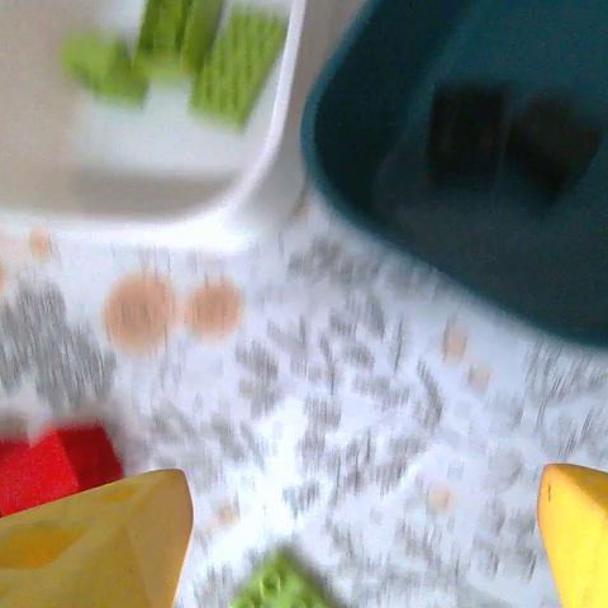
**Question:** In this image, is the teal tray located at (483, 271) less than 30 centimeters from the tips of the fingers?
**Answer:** yes

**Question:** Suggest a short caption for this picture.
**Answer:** Bins and blocks on a patterned tabletop

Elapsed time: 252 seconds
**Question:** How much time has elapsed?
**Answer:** The elapsed time is 252 seconds.

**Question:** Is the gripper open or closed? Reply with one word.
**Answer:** Open

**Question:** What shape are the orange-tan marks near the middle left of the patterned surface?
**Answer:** Roughly round spots

